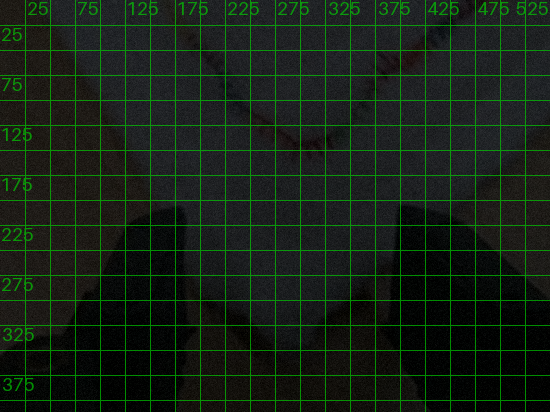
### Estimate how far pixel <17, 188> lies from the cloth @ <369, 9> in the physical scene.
3.6 inches.

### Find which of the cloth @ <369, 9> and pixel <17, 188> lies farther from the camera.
The cloth @ <369, 9>.

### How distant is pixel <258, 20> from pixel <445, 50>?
1.8 inches.

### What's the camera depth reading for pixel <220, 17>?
5.5 inches.

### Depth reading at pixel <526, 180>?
5.1 inches.

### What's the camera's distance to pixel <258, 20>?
5.5 inches.

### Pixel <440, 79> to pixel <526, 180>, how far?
1.2 inches.

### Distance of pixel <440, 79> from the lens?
5.4 inches.

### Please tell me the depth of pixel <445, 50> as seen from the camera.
5.5 inches.

